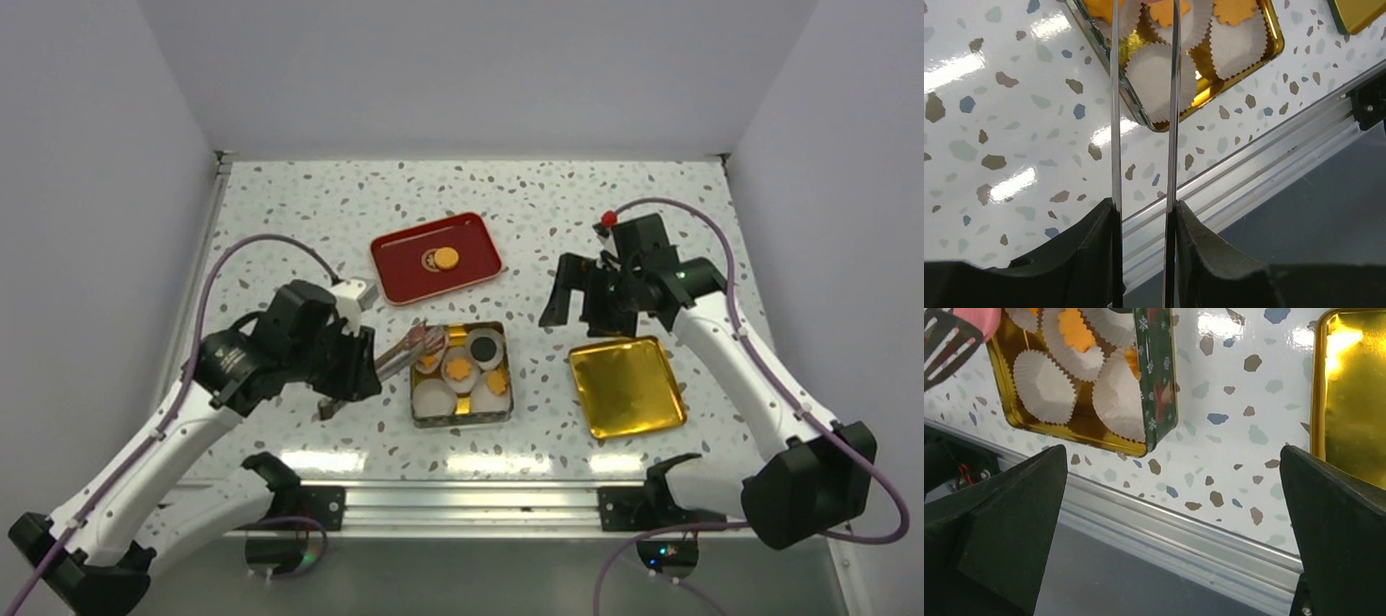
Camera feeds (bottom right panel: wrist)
Operator question: is the empty paper cups near 1043,386 on the right of the gripper?
no
If the gripper were to line up with the tin near 1155,338, would it shift left or right?
left
Suppose you drive the end effector forward by 3.3 inches. Would you still come up short of the empty paper cups near 1043,386?
yes
Is the gripper to the left of the pink cookie near 978,310 in the image?
no
